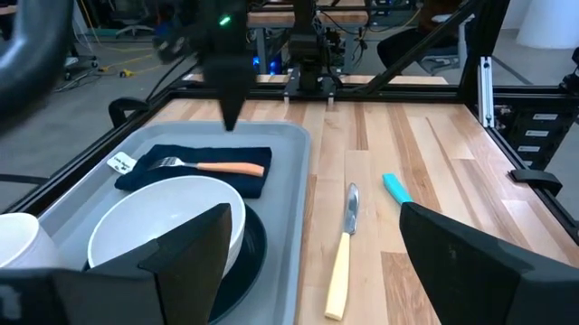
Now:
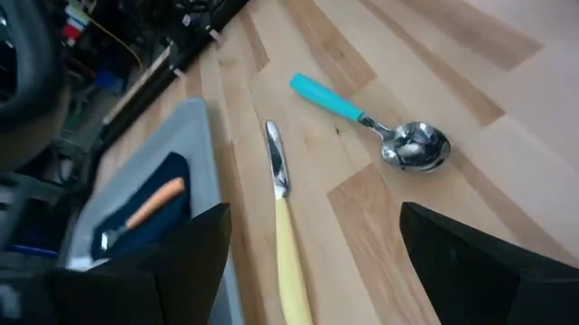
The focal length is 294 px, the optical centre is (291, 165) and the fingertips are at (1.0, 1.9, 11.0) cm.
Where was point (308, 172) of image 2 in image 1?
[371, 232]
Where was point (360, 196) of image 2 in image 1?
[404, 267]
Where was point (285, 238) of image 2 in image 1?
[344, 258]
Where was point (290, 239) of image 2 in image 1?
[347, 261]
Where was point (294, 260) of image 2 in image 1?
[346, 275]
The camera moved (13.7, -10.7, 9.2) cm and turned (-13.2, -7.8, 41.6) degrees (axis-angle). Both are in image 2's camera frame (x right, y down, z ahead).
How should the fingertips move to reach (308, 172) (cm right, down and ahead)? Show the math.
In image 1: (371, 232)
Lens distortion: small
Without the rotation = (371, 232) rotated by (13.2, 7.8, -41.6) degrees = (414, 83)
Shift in x = 414 - 308 = 106 px
Pixels from centre = 414 - 291 = 123 px
Depth = (focal length * move right - pixels from centre * move ahead) / shift = (294 * 13.7 - 123 * 9.2) / 106 = (4027.8 - 1131.6) / 106 = 2896.2 / 106 = 27.3 cm
Right of the camera = (x - centre x) * depth / focal length = (308 - 291) * 27.3 / 294 = 1.6 cm
Down from the camera = (y - centre y) * depth / focal length = (172 - 165) * 27.3 / 294 = 0.7 cm
Offset = (right, down, depth) - fingertips = (1.6, 0.7, 27.3) - (1.0, 1.9, 11.0) = (0.6, -1.2, 16.3) cm
Between the fingers? no
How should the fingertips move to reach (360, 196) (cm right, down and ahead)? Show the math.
In image 1: (404, 267)
Lens distortion: small
Without the rotation = (404, 267) rotated by (13.2, 7.8, -41.6) degrees = (466, 87)
Shift in y = 87 - 196 = -109 px
Pixels from centre = 87 - 165 = -78 px
Depth = (focal length * move down - pixels from centre * move ahead) / shift = (294 * (-10.7) - (-78) * 9.2) / (-109) = (-3145.8 - (-717.6)) / (-109) = -2428.2 / (-109) = 22.3 cm
Right of the camera = (x - centre x) * depth / focal length = (360 - 291) * 22.3 / 294 = 5.2 cm
Down from the camera = (y - centre y) * depth / focal length = (196 - 165) * 22.3 / 294 = 2.4 cm
Offset = (right, down, depth) - fingertips = (5.2, 2.4, 22.3) - (1.0, 1.9, 11.0) = (4.2, 0.5, 11.3) cm
Between the fingers? no
